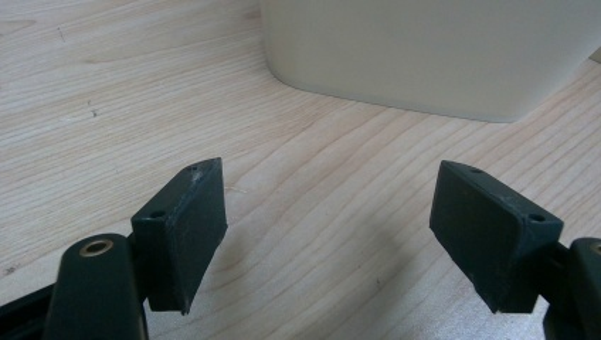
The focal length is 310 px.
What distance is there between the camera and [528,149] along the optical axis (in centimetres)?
14.0

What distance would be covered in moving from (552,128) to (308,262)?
13.7 centimetres

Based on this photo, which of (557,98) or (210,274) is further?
(557,98)

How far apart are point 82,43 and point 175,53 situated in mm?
51

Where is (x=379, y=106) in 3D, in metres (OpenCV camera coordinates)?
(0.038, -0.031, 0.150)

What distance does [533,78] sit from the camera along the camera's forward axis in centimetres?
12.6

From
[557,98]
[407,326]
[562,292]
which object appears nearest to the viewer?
[562,292]

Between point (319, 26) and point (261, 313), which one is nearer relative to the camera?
point (261, 313)

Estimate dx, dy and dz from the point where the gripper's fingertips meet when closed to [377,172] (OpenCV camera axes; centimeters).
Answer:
(2.3, -0.7, 1.6)

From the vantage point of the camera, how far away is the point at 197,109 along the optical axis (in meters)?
0.143

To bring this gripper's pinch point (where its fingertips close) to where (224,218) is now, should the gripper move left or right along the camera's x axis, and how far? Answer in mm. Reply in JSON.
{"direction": "left", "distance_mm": 36}

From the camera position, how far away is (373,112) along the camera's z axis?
0.148 meters

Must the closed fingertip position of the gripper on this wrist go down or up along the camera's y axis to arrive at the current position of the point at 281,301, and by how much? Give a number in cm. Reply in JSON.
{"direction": "down", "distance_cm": 3.5}

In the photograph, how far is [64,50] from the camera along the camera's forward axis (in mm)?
162

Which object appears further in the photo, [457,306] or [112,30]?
[112,30]

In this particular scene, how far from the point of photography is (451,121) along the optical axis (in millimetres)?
147

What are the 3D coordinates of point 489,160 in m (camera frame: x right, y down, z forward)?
(0.084, -0.004, 0.136)

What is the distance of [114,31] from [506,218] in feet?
0.668

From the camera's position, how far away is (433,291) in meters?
0.104

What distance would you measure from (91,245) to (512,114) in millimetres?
168

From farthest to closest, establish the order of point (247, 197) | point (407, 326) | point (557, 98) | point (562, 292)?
point (557, 98) > point (247, 197) > point (407, 326) > point (562, 292)

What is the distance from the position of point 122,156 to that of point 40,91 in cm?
6.2

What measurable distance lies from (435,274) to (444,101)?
0.079 metres

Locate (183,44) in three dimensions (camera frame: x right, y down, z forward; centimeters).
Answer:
(-6.4, -6.9, 16.9)

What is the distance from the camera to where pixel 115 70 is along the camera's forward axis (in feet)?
0.508

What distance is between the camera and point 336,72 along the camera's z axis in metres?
0.139

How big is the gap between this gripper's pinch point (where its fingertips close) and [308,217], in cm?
1.3
